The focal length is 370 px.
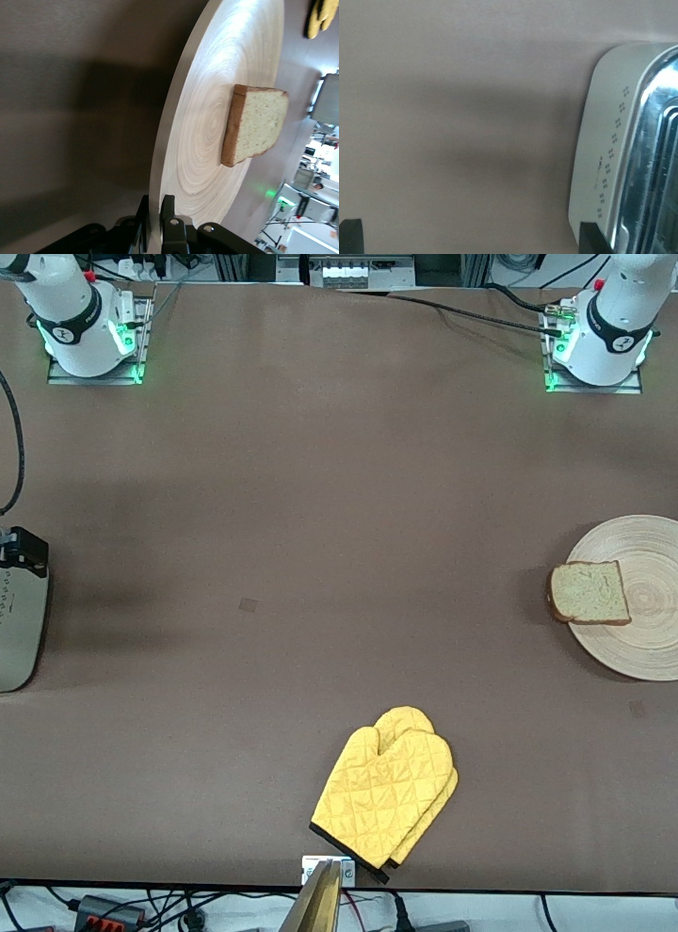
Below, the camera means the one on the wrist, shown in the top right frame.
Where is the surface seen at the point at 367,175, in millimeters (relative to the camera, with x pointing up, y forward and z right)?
(-61, 466, -178)

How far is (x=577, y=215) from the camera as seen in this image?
40.4 cm

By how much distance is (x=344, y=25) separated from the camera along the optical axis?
16.78 inches

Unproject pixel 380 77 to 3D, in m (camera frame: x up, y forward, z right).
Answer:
(0.061, 0.440, -0.156)

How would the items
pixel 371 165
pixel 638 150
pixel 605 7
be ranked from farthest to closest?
pixel 371 165 → pixel 605 7 → pixel 638 150

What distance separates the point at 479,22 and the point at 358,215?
29.2cm

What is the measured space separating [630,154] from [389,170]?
1.010ft

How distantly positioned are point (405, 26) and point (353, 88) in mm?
99

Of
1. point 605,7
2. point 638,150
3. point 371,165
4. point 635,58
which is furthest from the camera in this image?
point 371,165

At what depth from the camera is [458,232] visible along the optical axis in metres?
0.484

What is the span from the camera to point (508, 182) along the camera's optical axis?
0.470 metres

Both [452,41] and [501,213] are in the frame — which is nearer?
[452,41]

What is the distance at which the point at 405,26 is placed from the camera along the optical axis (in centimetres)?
42.8

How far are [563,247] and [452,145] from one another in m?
0.196

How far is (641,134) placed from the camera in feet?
0.894

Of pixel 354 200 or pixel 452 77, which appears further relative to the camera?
pixel 354 200

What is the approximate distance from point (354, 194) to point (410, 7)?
248 millimetres

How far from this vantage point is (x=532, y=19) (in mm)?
427

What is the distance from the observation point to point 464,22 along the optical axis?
0.427m

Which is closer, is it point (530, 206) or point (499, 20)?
point (499, 20)

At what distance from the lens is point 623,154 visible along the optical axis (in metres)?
0.284

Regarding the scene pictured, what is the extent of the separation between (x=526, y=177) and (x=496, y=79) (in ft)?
0.424

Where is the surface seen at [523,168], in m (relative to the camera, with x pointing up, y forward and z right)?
(-0.051, 0.466, 0.017)
